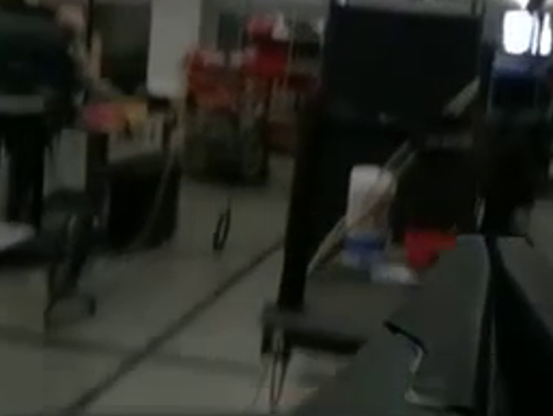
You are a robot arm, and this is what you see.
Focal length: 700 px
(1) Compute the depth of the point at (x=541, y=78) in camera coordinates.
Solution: around 24.5 in
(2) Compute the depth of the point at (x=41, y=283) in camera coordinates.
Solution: around 160.7 in
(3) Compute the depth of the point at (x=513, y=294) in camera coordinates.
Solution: around 3.3 in
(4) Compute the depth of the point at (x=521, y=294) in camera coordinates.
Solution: around 3.2 in
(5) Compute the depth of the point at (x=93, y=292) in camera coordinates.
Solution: around 154.6 in
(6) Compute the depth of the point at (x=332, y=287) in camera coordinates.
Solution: around 53.9 in
